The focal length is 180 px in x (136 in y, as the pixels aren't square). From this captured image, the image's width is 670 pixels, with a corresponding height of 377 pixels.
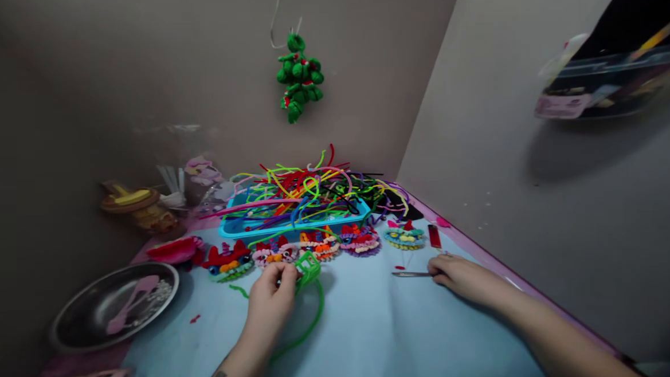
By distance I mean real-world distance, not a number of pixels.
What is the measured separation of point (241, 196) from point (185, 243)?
211 millimetres

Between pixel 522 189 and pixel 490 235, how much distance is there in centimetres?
14.8

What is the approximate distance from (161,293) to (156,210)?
225mm

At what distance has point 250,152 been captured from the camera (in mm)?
501

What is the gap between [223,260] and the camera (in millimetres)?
331

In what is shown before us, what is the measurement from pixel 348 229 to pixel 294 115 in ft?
1.156

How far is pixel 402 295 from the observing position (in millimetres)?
326

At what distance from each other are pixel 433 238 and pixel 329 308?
31.8 cm

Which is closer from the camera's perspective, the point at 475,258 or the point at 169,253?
the point at 169,253

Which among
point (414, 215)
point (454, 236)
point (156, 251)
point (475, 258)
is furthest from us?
point (414, 215)

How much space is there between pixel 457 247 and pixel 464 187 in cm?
18.6

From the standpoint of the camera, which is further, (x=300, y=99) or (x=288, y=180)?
(x=288, y=180)

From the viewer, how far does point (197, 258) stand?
0.367m

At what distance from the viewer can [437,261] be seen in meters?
0.346

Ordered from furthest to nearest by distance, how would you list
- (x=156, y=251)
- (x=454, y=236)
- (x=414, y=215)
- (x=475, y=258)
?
(x=414, y=215) → (x=454, y=236) → (x=475, y=258) → (x=156, y=251)

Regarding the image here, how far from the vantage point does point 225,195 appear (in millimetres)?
525

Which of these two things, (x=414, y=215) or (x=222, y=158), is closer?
(x=222, y=158)

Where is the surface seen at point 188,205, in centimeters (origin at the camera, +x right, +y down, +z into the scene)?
(-43.7, 6.6, 50.7)

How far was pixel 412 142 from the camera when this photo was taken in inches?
22.69

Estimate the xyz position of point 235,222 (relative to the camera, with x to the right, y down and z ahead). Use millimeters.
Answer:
(-232, 107, 404)

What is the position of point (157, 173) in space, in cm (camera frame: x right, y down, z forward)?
(-48.4, -5.4, 46.0)

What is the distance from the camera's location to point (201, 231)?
44.9 centimetres

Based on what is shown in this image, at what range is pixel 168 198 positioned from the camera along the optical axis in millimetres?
465
